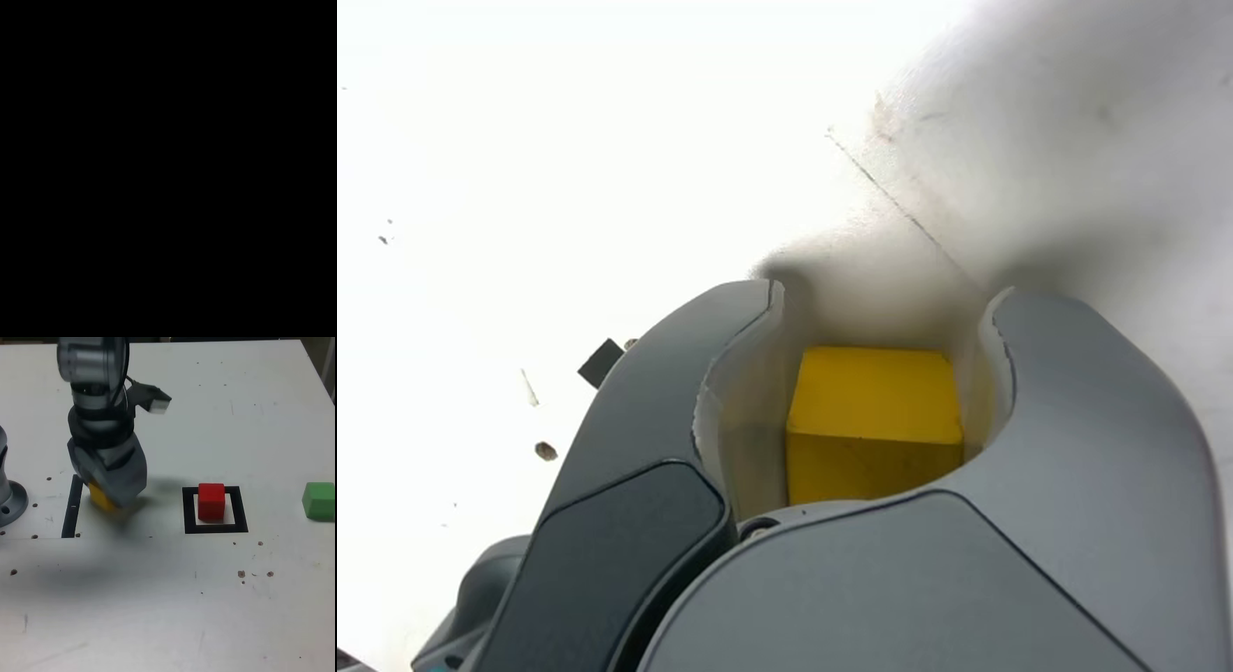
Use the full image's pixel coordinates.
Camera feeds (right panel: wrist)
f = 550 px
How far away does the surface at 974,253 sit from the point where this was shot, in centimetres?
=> 14.0 cm
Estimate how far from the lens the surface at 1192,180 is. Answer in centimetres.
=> 12.3 cm
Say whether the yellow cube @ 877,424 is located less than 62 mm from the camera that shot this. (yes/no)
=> no
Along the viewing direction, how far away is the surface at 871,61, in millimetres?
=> 123 mm
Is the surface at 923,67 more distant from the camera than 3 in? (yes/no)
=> yes
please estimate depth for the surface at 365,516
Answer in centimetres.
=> 24.2 cm
